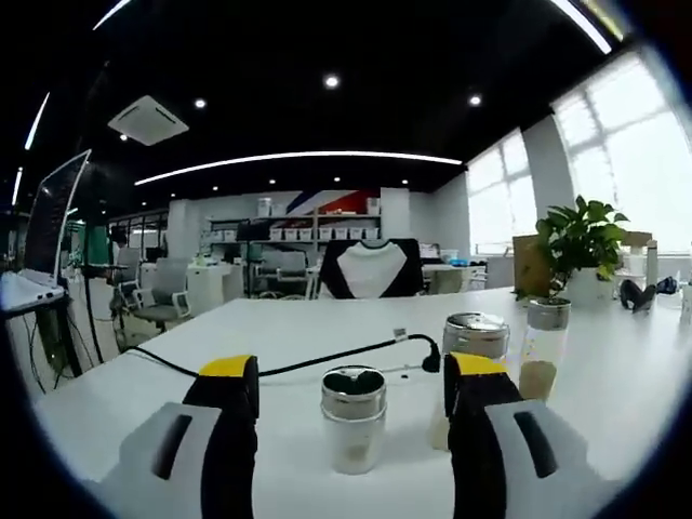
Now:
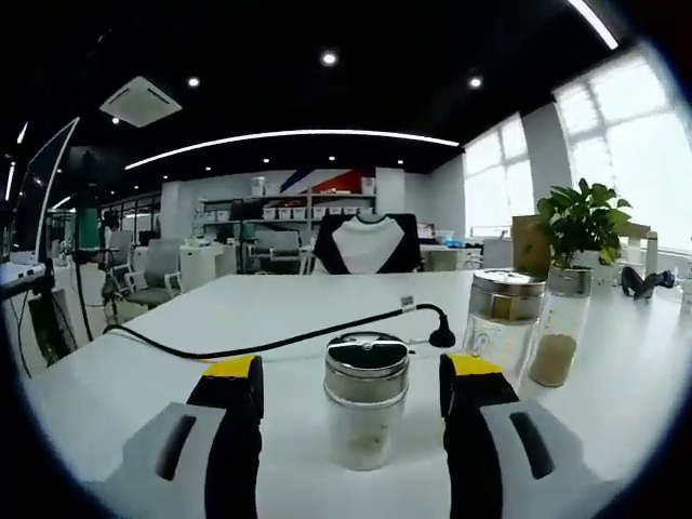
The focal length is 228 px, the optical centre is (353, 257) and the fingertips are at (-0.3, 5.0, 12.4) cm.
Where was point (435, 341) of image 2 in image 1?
[427, 366]
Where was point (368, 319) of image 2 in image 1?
[363, 348]
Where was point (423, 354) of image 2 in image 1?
[415, 378]
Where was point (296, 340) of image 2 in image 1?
[299, 366]
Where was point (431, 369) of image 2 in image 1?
[420, 391]
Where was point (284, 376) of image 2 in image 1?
[288, 397]
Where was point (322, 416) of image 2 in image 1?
[321, 431]
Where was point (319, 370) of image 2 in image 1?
[317, 394]
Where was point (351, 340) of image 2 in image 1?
[341, 372]
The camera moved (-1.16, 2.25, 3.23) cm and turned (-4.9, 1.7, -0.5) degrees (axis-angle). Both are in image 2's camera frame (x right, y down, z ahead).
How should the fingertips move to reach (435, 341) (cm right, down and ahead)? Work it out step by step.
Same point in image 1: (427, 366)
Lens distortion: too large to triangulate
Depth ≈ 27.2 cm
Right of the camera ≈ 10.8 cm
Down from the camera ≈ 11.0 cm
Offset = (right, down, depth) - fingertips = (10.8, 11.0, 27.2) - (-0.3, 5.0, 12.4) = (11.1, 6.0, 14.8) cm
Between the fingers? no
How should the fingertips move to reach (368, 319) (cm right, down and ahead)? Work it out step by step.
Same point in image 1: (363, 348)
Lens distortion: too large to triangulate
Depth ≈ 26.2 cm
Right of the camera ≈ 1.7 cm
Down from the camera ≈ 7.3 cm
Offset = (right, down, depth) - fingertips = (1.7, 7.3, 26.2) - (-0.3, 5.0, 12.4) = (2.0, 2.3, 13.8) cm
Between the fingers? no
